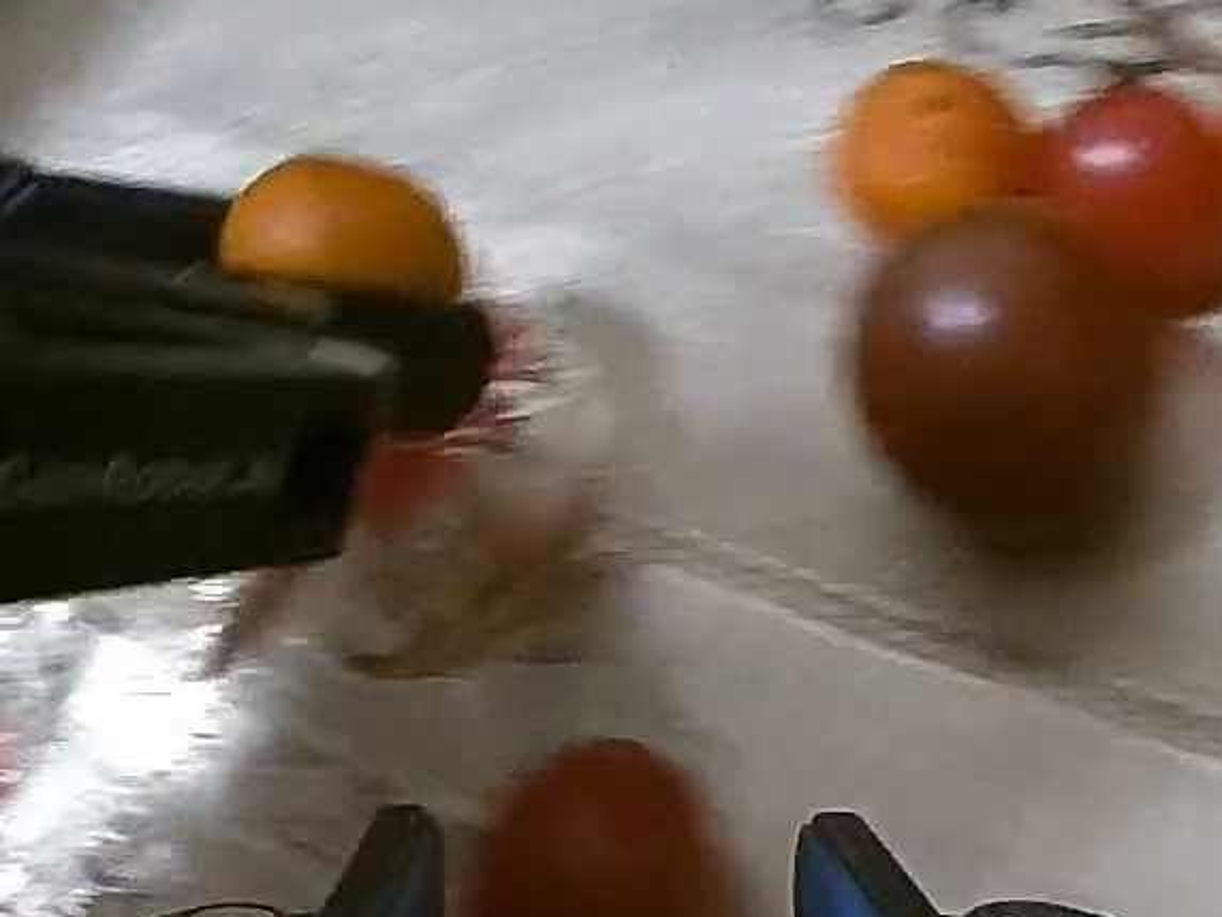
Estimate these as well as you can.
From the lens, the dark tomato at (1000, 360) is about 173 mm away.
The image puts the red tomato at (1144, 178) at a depth of 195 mm.
The true width of the dark tomato at (1000, 360) is 40 mm.
